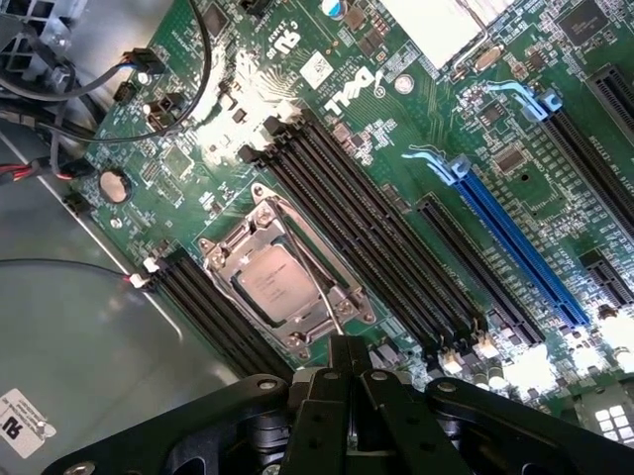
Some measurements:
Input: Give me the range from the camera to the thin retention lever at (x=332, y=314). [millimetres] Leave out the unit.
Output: 222
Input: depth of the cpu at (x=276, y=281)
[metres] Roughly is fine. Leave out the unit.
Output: 0.23
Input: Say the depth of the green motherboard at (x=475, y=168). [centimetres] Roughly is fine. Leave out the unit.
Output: 18
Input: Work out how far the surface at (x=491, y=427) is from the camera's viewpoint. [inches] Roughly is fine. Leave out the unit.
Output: 4
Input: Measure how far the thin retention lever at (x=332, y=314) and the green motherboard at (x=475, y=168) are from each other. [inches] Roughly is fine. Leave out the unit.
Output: 4
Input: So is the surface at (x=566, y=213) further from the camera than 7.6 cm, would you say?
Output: Yep.
